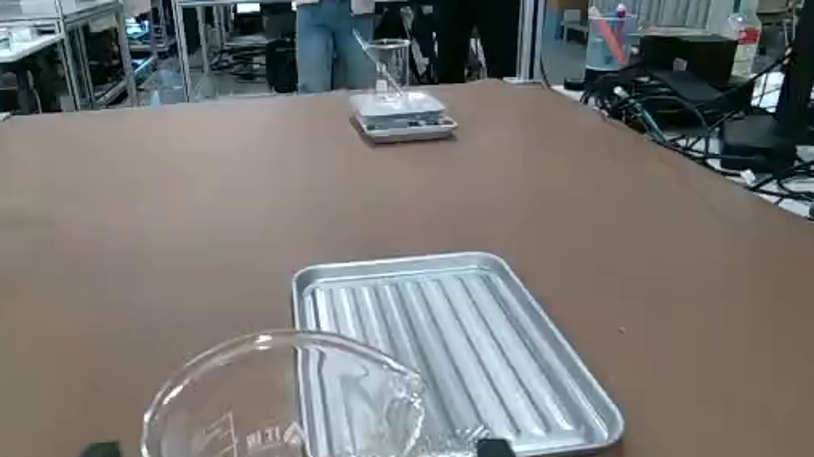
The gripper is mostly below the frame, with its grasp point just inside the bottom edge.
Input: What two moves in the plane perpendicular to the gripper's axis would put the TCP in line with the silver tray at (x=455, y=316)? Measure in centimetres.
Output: 10.3 centimeters right, 5.9 centimeters down.
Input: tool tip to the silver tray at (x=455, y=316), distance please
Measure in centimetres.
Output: Roughly 36.5 centimeters.
